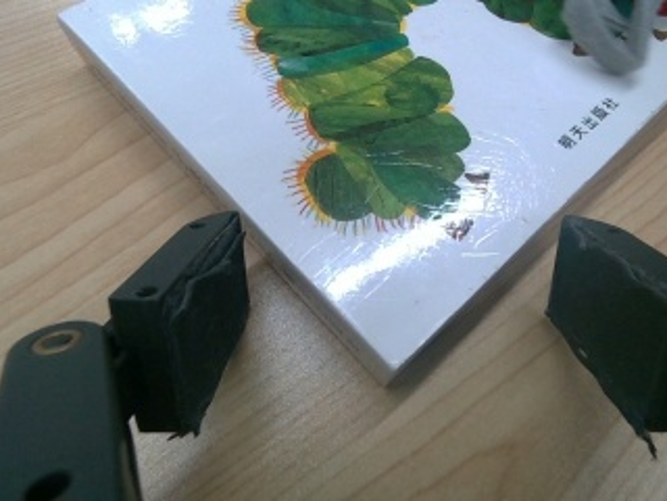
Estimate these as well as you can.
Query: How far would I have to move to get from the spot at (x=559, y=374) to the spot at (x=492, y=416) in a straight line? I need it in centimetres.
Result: 1.8 centimetres.
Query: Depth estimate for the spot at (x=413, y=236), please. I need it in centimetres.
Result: 9.3 centimetres.
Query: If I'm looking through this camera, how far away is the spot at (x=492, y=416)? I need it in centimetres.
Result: 9.2 centimetres.
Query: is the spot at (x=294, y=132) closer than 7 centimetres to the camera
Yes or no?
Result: No.
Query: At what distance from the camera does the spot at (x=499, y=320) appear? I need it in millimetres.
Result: 101 millimetres.
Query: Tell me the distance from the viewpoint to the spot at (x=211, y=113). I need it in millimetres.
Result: 108 millimetres.
